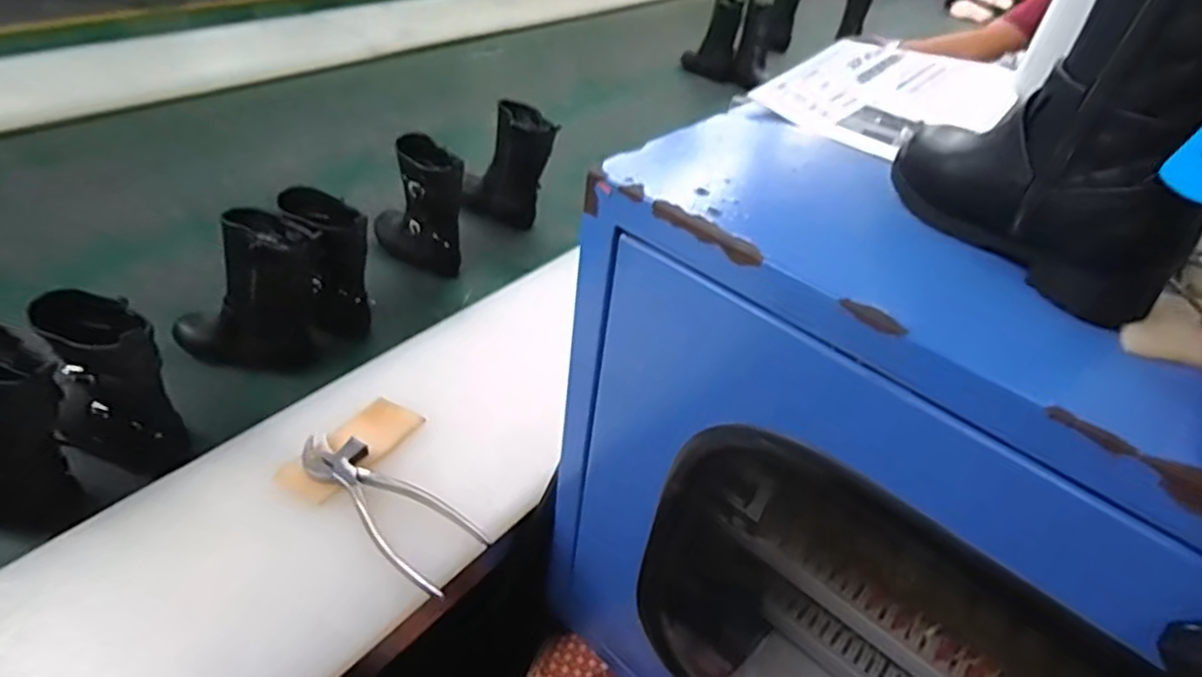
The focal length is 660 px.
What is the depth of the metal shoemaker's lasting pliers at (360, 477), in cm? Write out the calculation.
Opposite edges: (307, 440), (491, 544)
True size across the view ≈ 18.1 cm
Size in the image = √((491 - 307)² + (544 - 440)²) = 211 px
Distance = focal length × true size / size in the image = 660 × 18.1 / 211 = 56.6 cm
